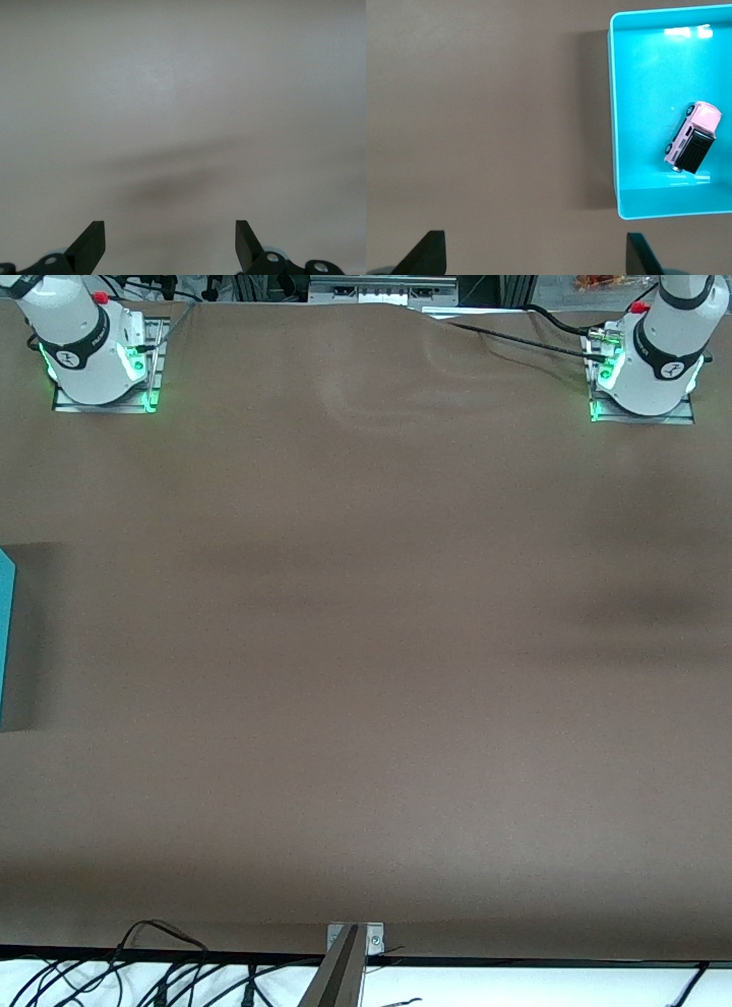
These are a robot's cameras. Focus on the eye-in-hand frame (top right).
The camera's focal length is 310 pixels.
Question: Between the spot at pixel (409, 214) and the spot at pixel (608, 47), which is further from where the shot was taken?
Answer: The spot at pixel (409, 214).

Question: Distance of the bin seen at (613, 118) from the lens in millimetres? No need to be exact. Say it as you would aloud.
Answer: Four hundred forty-seven millimetres.

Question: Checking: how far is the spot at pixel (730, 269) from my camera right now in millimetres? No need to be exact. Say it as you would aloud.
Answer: Six hundred twelve millimetres.

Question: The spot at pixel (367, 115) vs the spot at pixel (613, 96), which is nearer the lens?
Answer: The spot at pixel (613, 96).

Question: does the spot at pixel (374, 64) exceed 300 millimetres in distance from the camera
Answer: Yes.

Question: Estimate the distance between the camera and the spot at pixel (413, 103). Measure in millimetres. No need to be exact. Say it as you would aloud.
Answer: Five hundred seventy-six millimetres.

